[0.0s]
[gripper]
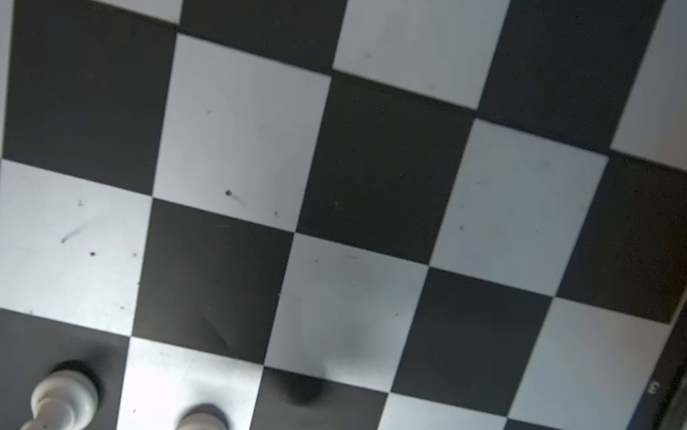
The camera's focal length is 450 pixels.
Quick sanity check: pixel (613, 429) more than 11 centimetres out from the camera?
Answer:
Yep.
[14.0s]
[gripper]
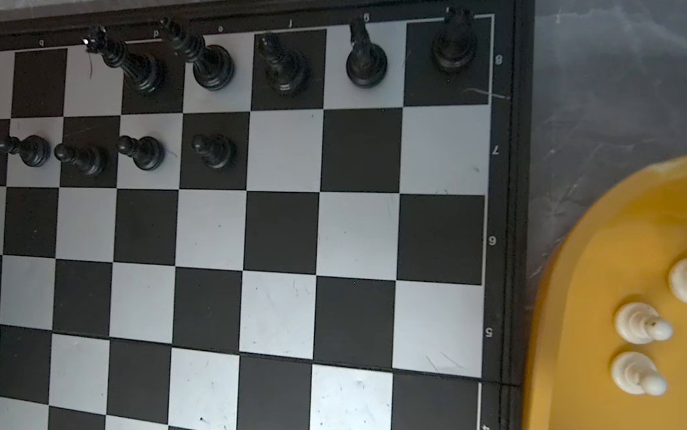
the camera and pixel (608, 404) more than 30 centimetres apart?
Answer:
Nope.
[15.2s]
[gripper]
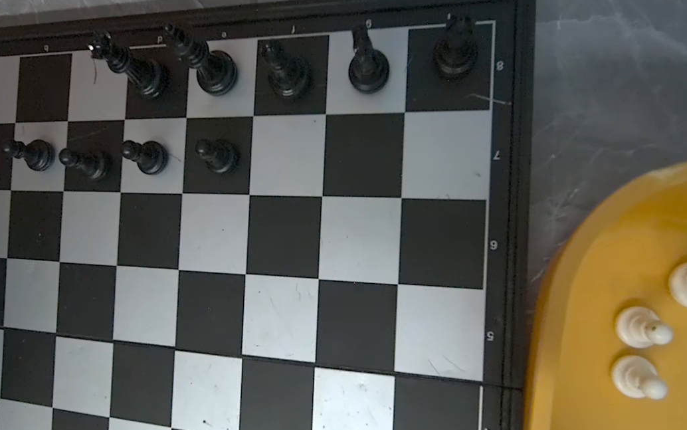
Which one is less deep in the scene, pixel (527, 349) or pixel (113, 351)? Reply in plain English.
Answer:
It's pixel (527, 349).
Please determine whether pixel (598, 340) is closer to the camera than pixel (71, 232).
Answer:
Yep.
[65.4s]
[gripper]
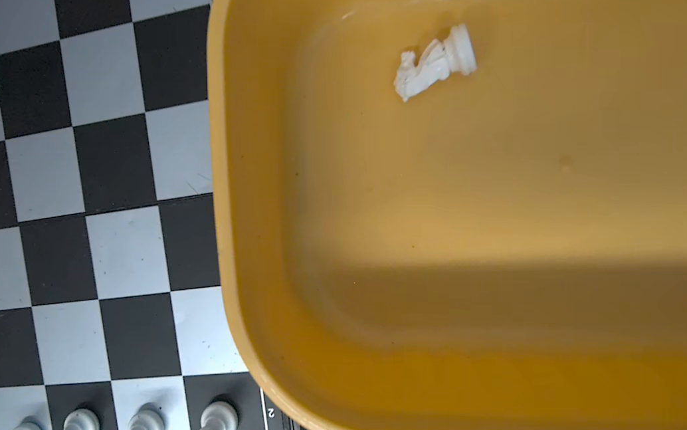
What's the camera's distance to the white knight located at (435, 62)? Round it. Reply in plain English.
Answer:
About 18 centimetres.
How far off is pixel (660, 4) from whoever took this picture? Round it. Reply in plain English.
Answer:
18 centimetres from the camera.
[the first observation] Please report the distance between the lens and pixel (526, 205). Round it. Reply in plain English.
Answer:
Close to 12 centimetres.
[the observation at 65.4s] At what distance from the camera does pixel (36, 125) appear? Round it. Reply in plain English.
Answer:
It's roughly 19 centimetres from the lens.
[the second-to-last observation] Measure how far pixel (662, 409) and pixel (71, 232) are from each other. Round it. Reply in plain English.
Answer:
Close to 29 centimetres.
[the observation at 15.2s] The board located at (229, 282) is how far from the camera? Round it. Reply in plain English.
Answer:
Roughly 21 centimetres.
